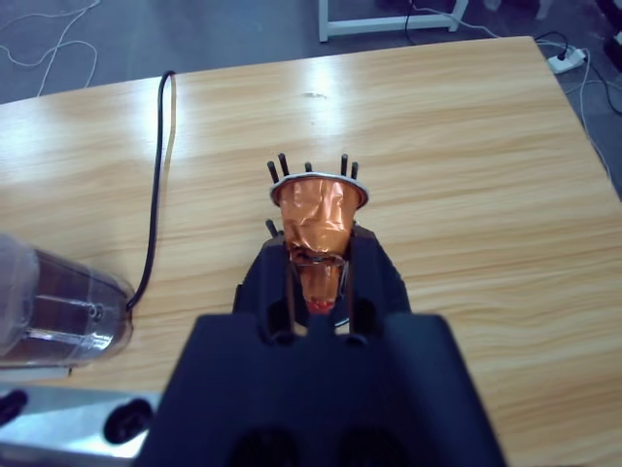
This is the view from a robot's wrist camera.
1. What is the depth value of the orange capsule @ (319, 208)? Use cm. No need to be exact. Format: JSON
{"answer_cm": 11}
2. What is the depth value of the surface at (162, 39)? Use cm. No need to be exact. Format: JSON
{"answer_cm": 156}
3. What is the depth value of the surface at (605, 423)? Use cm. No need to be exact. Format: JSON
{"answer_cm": 28}
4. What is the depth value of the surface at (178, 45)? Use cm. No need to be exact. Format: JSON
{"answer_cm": 154}
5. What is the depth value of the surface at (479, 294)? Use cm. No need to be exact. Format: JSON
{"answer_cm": 33}
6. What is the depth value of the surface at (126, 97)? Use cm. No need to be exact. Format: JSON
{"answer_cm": 43}
